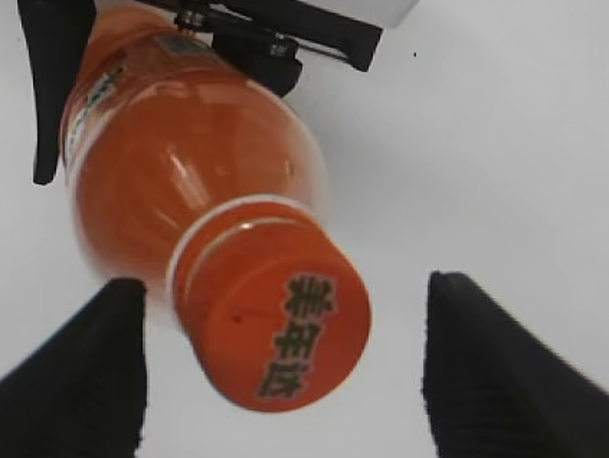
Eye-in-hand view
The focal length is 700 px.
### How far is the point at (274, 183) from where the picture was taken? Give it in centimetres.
About 13.5 centimetres from the camera.

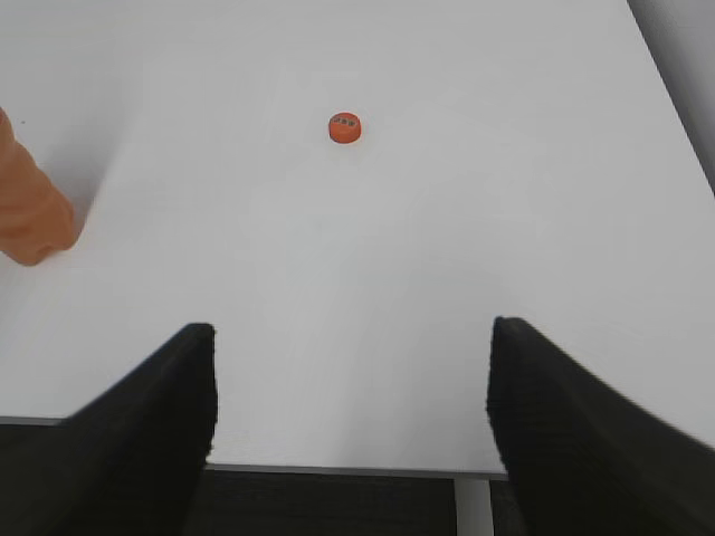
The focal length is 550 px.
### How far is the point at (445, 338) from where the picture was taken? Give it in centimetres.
About 38.4 centimetres from the camera.

